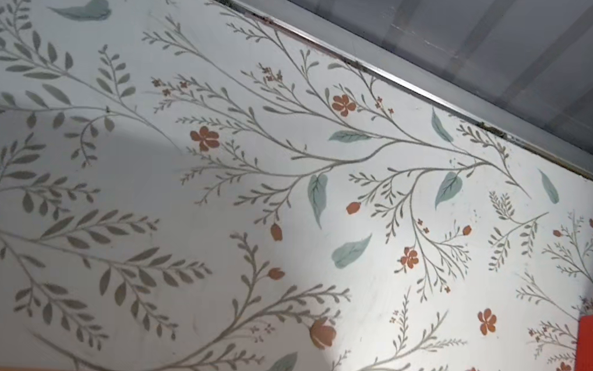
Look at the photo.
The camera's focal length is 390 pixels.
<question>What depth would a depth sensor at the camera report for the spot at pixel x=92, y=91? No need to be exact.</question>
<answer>10 inches.</answer>
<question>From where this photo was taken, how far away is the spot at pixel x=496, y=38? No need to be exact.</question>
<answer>11 inches.</answer>
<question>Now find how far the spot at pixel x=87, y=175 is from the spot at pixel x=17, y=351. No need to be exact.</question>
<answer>3 inches.</answer>
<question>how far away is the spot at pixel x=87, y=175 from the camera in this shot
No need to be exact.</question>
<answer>9 inches.</answer>
